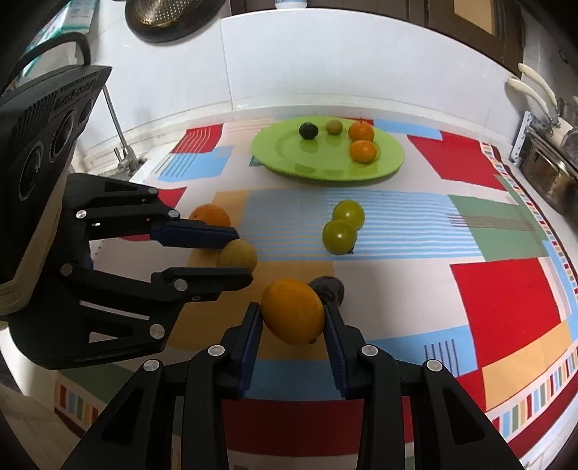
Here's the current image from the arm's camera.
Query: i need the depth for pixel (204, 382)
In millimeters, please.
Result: ~57 millimeters
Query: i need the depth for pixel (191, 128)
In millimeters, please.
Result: ~382 millimeters
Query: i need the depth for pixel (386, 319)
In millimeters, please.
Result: ~144 millimeters
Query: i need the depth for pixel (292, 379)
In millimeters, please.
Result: ~123 millimeters
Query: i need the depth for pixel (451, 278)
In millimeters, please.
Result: ~159 millimeters
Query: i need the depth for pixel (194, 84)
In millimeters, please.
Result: ~319 millimeters
